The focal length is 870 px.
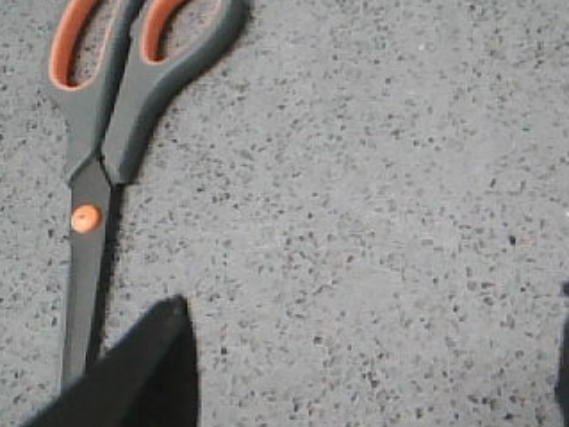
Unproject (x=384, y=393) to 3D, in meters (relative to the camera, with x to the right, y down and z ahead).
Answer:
(0.030, 0.053, 0.264)

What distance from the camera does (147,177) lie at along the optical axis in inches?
12.94

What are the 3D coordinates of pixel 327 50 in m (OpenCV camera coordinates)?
(0.016, -0.061, 0.327)

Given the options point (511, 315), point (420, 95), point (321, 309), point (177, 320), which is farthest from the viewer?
point (420, 95)

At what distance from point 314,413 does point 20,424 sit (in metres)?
0.098

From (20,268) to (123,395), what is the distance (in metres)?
0.249

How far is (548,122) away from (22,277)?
191mm

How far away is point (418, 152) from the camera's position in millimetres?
295

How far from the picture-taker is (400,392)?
0.860ft

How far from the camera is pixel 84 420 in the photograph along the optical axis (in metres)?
0.088

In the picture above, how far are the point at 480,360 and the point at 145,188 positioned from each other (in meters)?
0.138

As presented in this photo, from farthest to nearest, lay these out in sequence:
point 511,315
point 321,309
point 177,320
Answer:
point 321,309, point 511,315, point 177,320

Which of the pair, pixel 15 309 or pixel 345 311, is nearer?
pixel 345 311

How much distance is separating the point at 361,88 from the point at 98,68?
104mm

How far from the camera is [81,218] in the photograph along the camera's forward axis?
1.048 ft

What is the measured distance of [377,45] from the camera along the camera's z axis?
0.321m

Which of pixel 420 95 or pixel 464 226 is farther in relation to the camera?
pixel 420 95

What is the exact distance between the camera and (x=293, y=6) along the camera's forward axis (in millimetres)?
344

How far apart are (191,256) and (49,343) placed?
5.4cm

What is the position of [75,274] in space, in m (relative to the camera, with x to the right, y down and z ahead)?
(-0.070, 0.020, 0.314)

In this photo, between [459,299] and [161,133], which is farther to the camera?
[161,133]

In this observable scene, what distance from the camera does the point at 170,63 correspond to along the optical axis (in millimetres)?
335

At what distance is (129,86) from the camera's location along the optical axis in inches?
13.27
